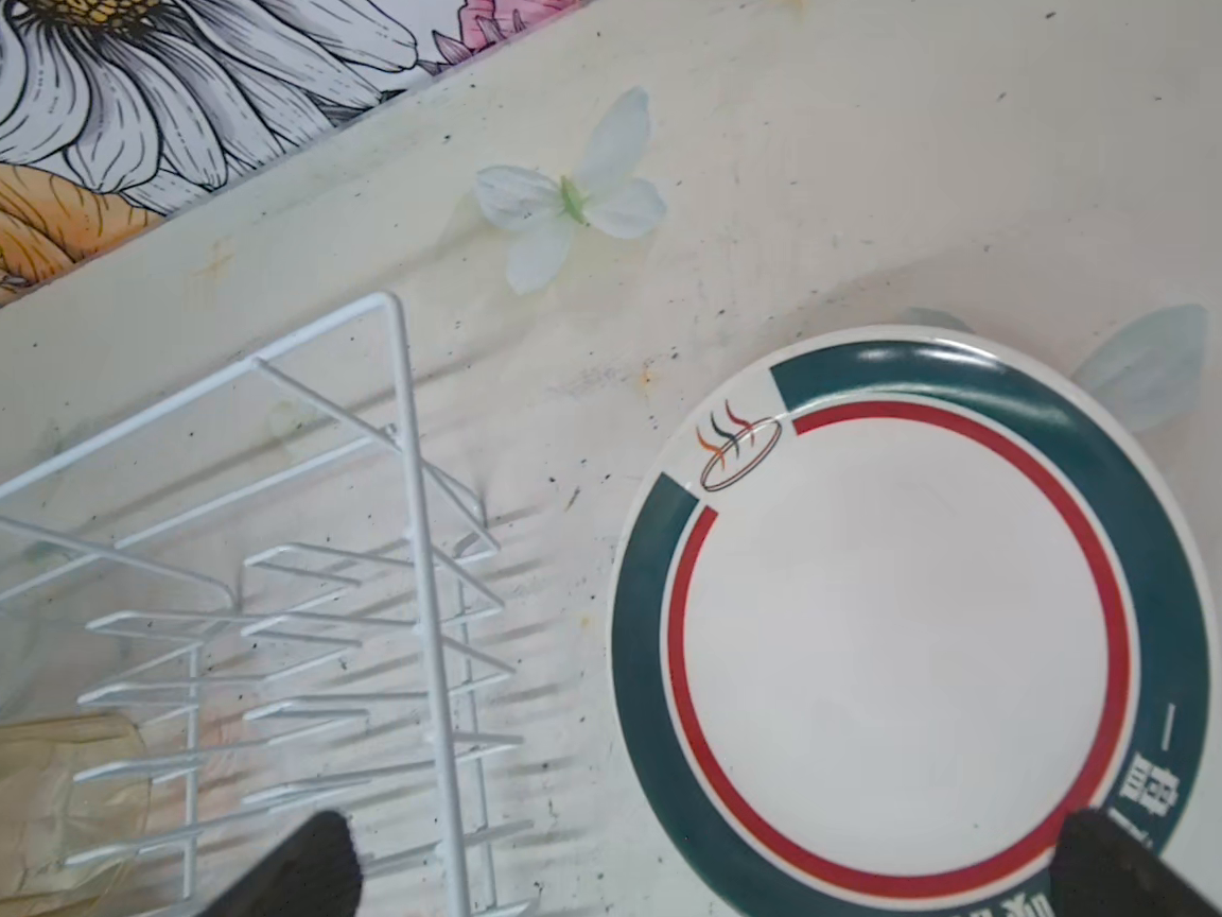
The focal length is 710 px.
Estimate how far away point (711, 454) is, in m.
0.260
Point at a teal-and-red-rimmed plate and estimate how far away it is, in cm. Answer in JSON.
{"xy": [911, 610], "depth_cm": 23.8}
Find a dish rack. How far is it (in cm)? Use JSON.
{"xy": [147, 580], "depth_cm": 39.2}
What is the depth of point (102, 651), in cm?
38.9
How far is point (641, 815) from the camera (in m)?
0.270
